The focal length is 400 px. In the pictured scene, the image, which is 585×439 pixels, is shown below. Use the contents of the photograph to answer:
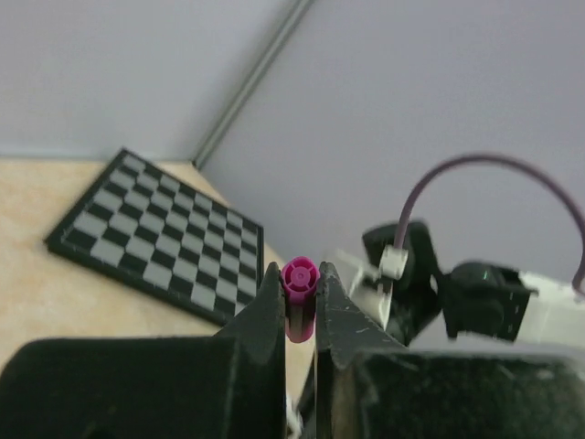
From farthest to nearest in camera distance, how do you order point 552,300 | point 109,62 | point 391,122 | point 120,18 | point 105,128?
point 391,122, point 105,128, point 109,62, point 120,18, point 552,300

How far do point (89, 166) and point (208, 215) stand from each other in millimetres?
217

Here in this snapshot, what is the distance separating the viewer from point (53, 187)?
1.922 feet

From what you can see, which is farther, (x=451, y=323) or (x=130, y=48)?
(x=130, y=48)

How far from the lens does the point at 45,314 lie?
17.03 inches

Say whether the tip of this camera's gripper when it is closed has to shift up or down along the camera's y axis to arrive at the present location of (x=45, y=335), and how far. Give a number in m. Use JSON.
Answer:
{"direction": "down", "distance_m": 0.101}

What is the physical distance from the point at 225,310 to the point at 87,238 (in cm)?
48.3

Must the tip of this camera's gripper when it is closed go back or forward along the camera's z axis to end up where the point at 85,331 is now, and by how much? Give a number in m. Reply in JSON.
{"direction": "forward", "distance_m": 0.296}

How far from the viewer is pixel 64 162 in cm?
64.5

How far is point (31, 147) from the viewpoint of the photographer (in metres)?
0.611

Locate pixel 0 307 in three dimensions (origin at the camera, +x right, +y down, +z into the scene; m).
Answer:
(-0.298, 0.090, 0.409)

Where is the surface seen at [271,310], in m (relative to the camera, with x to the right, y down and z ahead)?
(-0.005, 0.023, 0.099)

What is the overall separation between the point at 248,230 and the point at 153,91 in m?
0.312

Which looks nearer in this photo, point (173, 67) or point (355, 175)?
point (173, 67)

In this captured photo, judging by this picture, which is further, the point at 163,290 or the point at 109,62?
the point at 109,62

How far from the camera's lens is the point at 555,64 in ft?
2.089

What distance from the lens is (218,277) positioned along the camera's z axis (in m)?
0.629

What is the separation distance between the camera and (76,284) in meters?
0.484

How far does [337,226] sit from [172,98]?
1.364 ft

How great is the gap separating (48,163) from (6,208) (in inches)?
5.20

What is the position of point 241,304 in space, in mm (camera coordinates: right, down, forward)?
(-78, 131, 617)

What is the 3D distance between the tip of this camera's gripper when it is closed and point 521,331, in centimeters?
31.4

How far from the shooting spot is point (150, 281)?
0.535 metres

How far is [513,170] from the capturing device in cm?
68.0

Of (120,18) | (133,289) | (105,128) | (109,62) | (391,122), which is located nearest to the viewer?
(133,289)

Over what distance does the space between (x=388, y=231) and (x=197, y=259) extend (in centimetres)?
34.3

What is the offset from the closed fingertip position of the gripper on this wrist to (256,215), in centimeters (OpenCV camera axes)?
(-8.8, -2.9, 77.2)
